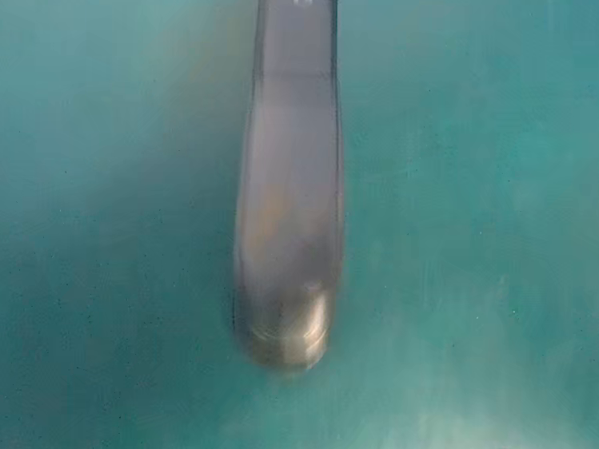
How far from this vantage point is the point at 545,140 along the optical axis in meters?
0.214

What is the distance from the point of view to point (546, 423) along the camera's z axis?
19.9 centimetres

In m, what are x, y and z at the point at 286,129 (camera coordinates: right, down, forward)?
(-0.003, -0.025, 0.149)

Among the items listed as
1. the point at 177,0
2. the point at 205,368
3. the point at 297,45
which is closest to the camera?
the point at 297,45

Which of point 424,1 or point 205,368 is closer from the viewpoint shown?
point 205,368

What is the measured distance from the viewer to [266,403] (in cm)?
19.8

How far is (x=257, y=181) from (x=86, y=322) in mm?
98

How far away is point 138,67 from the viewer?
0.706ft

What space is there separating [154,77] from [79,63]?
0.031 metres

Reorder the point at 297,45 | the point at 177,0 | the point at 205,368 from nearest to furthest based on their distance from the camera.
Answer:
1. the point at 297,45
2. the point at 205,368
3. the point at 177,0

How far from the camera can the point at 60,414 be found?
0.645 feet

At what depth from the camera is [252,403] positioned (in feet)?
0.649

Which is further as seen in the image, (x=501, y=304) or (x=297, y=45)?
(x=501, y=304)

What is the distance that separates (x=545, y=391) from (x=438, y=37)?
0.134 meters

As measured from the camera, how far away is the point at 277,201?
141 millimetres

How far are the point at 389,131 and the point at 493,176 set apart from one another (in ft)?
0.146

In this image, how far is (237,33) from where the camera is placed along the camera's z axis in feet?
0.715

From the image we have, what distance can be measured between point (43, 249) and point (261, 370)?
9.1 cm

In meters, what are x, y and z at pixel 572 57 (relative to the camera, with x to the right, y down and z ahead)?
(0.116, -0.066, 0.219)

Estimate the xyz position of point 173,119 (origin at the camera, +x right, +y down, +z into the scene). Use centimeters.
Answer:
(-5.0, -3.9, 21.2)

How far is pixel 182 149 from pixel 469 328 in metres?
0.126

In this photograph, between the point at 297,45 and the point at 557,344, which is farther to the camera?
the point at 557,344

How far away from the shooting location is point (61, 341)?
200 millimetres
